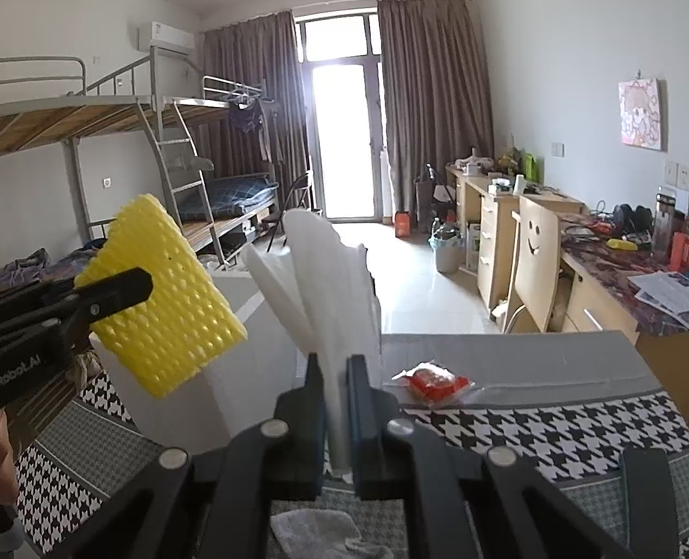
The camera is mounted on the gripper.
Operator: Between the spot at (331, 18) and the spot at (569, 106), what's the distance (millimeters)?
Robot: 3032 mm
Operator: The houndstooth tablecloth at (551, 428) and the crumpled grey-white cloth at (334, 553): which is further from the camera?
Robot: the houndstooth tablecloth
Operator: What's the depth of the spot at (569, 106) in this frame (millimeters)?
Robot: 1457 mm
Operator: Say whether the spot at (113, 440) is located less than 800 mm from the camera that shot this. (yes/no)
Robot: yes
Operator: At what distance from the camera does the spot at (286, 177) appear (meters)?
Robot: 3.703 m
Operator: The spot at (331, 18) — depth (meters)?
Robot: 3.068 m
